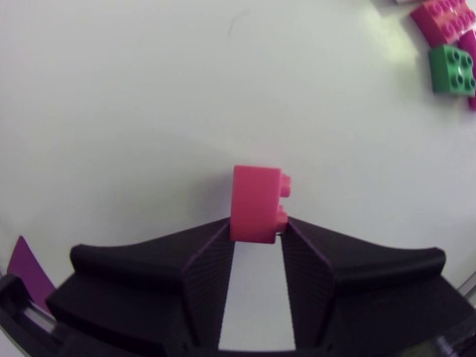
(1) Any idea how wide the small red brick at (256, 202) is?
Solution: About 22 millimetres across.
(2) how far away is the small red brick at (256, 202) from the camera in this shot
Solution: Maybe 98 millimetres.
